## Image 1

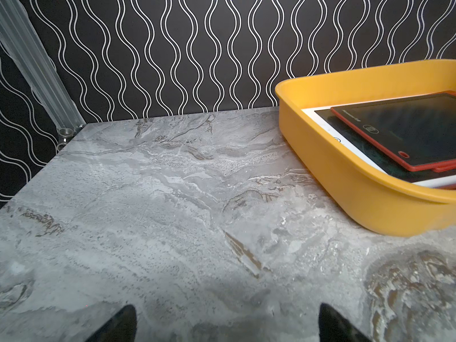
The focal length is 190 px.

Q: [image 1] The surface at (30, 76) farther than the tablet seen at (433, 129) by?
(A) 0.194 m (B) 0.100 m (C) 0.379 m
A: B
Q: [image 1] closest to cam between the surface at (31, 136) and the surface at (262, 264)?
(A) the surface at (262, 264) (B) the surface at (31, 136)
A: A
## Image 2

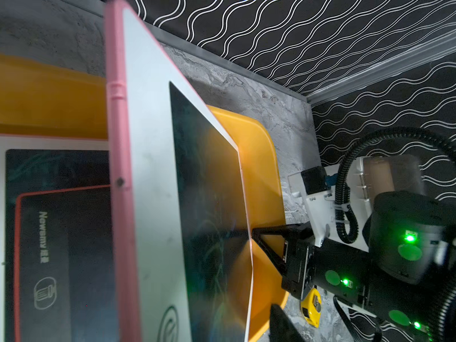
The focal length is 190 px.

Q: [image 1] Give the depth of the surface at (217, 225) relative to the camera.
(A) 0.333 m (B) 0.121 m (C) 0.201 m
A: C
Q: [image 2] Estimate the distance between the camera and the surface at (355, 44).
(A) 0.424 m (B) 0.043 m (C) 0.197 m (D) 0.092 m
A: A
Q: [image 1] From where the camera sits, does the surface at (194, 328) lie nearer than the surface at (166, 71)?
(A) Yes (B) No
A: A
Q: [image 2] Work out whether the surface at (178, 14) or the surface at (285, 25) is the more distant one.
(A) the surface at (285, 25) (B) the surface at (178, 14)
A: A
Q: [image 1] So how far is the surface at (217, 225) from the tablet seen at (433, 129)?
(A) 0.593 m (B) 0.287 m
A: B
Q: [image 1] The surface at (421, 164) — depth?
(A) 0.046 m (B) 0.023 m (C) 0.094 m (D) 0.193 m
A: D
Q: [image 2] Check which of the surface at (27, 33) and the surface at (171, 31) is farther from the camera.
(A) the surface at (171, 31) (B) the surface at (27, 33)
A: A
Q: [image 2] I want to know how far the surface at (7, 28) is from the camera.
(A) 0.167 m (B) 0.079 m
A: A
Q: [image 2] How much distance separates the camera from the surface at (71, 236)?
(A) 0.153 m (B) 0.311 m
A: A
